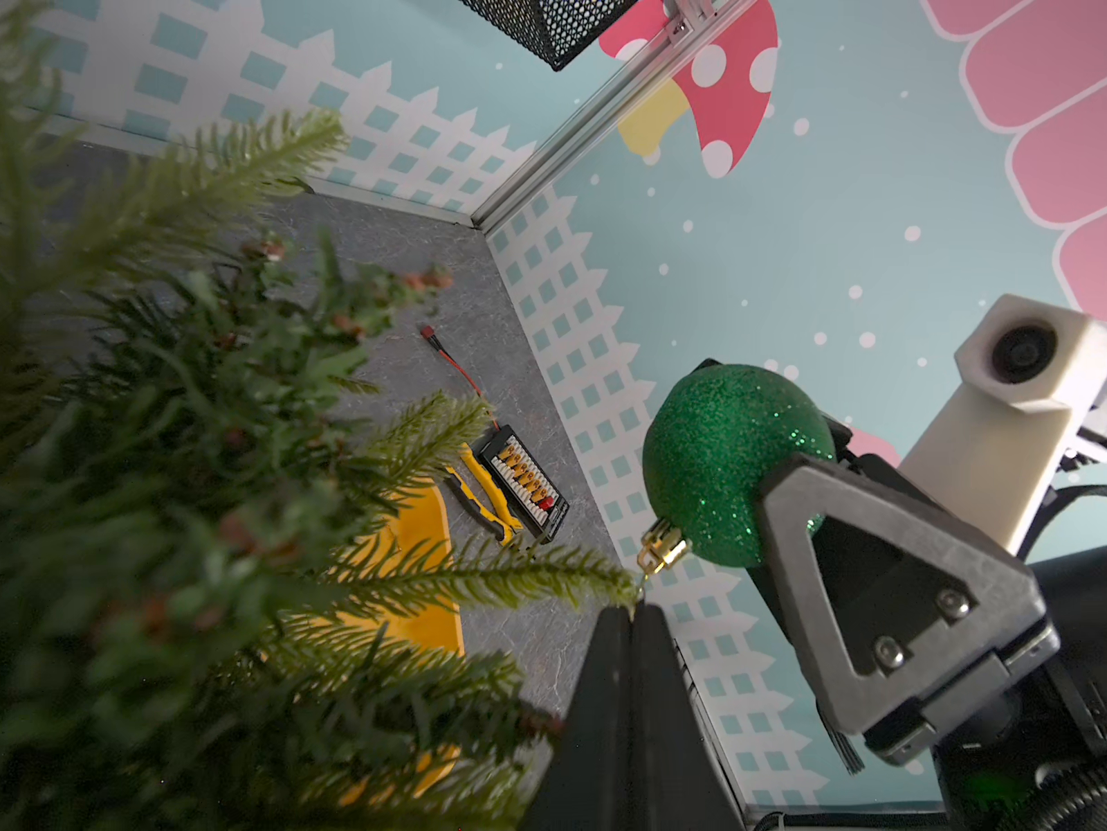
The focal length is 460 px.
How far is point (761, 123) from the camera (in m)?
0.576
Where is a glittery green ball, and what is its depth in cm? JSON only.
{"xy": [734, 420], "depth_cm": 12.6}
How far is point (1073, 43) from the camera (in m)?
0.440
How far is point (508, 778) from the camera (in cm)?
8.3
